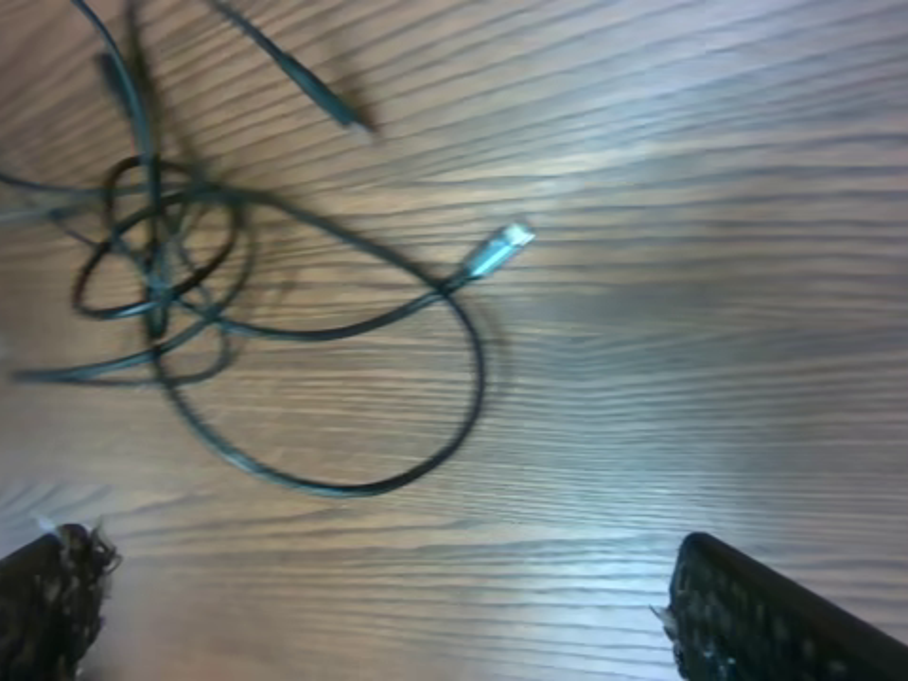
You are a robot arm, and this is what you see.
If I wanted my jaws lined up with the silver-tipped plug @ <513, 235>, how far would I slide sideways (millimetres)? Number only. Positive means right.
47
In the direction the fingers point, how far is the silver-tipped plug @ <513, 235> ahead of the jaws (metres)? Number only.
0.177
